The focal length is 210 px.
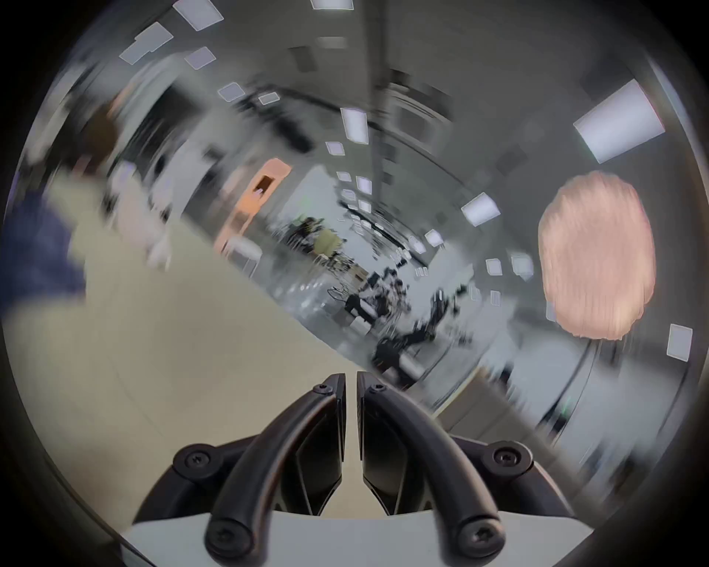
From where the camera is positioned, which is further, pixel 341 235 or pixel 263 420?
pixel 341 235

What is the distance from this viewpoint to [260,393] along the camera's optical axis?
406 mm

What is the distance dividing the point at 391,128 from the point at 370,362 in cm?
385.9

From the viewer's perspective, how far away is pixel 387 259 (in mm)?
5677

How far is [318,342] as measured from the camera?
881mm

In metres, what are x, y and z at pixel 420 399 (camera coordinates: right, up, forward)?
(0.879, -1.551, 2.476)

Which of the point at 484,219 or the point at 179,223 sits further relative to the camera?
the point at 484,219

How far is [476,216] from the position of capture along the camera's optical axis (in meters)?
3.947

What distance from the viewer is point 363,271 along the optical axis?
575.7cm

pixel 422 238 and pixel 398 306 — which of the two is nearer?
pixel 398 306

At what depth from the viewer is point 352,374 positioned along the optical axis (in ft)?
2.746

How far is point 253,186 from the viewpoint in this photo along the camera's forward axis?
582.8 centimetres

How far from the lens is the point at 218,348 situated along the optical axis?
0.419 metres

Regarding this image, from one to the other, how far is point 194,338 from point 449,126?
3.439 metres

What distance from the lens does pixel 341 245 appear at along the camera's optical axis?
5811 mm

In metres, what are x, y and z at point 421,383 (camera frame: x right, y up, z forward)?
(1.098, -1.624, 3.088)

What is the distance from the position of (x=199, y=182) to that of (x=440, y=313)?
11.378 ft

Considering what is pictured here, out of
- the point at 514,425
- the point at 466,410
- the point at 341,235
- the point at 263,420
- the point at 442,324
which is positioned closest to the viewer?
the point at 263,420

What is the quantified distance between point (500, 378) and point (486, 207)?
334.3 centimetres

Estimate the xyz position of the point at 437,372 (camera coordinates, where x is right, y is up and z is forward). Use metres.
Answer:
(1.300, -1.386, 2.962)

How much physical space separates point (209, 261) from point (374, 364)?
7.233ft

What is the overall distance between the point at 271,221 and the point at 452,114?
544.4 cm

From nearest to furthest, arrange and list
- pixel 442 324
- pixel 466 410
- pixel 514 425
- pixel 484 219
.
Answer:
pixel 514 425 < pixel 466 410 < pixel 442 324 < pixel 484 219
